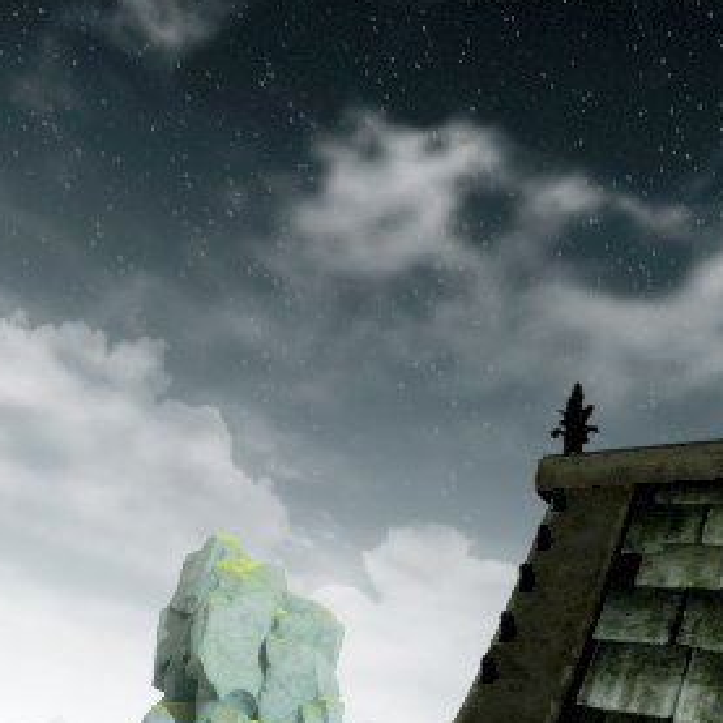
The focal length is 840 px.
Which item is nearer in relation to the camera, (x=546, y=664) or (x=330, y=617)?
(x=546, y=664)

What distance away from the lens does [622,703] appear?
20.8ft

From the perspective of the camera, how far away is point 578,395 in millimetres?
9499

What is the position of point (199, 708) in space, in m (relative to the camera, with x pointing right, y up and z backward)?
(-7.96, -17.06, -38.50)

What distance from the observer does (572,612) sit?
724 centimetres

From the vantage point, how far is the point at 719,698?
6137 millimetres

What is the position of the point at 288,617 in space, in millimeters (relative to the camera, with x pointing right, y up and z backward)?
(-3944, -13361, -41987)

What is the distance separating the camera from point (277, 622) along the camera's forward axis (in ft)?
137

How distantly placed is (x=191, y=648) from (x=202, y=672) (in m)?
1.57

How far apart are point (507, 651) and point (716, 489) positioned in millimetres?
2488

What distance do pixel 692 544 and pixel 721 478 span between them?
0.77 m

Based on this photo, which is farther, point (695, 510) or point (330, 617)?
point (330, 617)

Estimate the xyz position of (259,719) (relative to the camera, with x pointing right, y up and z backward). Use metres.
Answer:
(-4.99, -17.31, -38.37)

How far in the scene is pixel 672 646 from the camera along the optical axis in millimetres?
6691

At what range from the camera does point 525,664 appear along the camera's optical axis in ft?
22.7

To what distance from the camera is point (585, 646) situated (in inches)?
272

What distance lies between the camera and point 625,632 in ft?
22.8

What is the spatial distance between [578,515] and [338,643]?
3785cm

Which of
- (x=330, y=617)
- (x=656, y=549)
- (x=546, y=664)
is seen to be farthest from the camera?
(x=330, y=617)

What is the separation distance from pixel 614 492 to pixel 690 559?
1.14 metres

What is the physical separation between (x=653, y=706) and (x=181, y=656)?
39906 millimetres

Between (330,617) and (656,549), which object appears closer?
(656,549)

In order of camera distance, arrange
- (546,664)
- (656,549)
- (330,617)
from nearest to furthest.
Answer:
(546,664) → (656,549) → (330,617)
